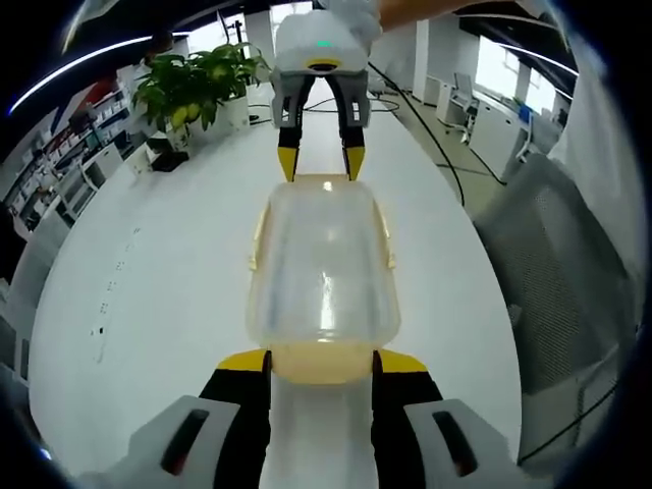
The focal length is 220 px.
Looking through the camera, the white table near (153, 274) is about 24.6 centimeters away.
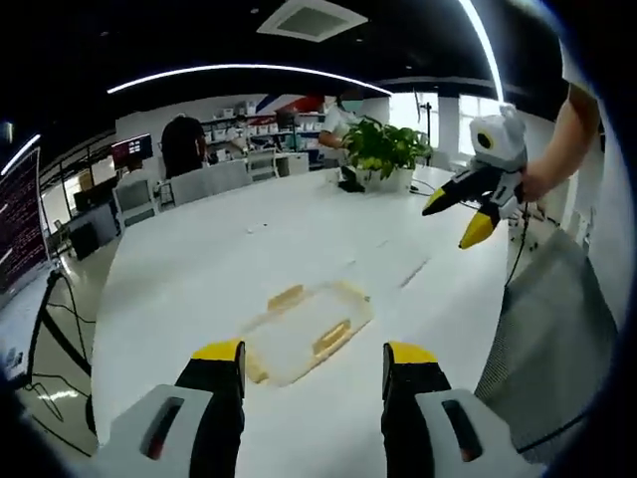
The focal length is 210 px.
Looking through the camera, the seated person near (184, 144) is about 184.4 centimeters away.
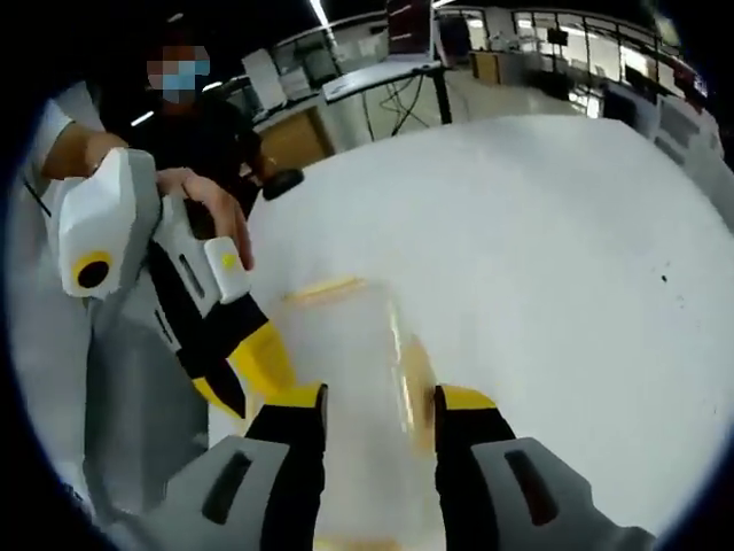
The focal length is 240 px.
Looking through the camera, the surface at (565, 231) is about 21.9 centimeters away.
